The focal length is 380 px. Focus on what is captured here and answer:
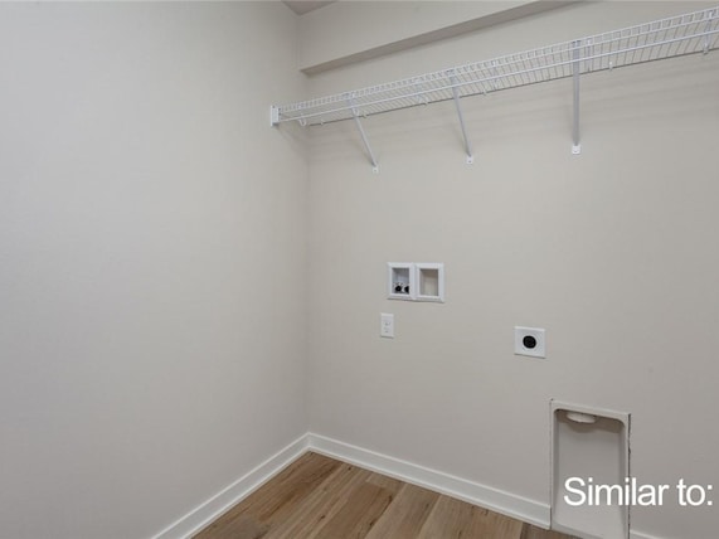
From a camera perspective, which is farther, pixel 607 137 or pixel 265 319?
pixel 265 319

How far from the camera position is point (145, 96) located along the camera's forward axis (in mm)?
1375

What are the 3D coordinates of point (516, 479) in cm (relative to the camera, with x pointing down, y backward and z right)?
(95, -171, 71)

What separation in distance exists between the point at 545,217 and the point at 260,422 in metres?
1.68

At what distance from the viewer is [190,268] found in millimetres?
1553

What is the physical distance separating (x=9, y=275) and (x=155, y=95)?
0.80 meters

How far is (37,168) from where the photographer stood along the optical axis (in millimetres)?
1090

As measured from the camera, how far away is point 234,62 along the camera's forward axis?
174 centimetres

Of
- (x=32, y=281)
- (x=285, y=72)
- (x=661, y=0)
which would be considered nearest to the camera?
(x=32, y=281)

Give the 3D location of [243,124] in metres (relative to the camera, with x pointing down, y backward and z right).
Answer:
(-0.70, -1.79, -0.56)

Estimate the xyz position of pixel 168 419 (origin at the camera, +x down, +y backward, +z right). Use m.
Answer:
(0.60, -1.49, -0.77)

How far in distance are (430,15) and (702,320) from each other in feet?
5.54

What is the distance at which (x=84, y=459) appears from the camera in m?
1.23

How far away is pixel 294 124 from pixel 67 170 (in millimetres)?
1221

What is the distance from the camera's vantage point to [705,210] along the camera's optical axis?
54.2 inches

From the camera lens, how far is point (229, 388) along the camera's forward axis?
1743mm

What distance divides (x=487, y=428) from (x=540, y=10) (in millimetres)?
1855

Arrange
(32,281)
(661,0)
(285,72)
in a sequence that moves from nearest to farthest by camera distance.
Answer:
(32,281) < (661,0) < (285,72)

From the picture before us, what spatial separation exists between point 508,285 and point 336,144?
1.20 m

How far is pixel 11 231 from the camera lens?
3.43 feet

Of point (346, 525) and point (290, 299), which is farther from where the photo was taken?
point (290, 299)

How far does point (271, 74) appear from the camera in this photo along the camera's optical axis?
1.96 metres

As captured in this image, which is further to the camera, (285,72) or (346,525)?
(285,72)
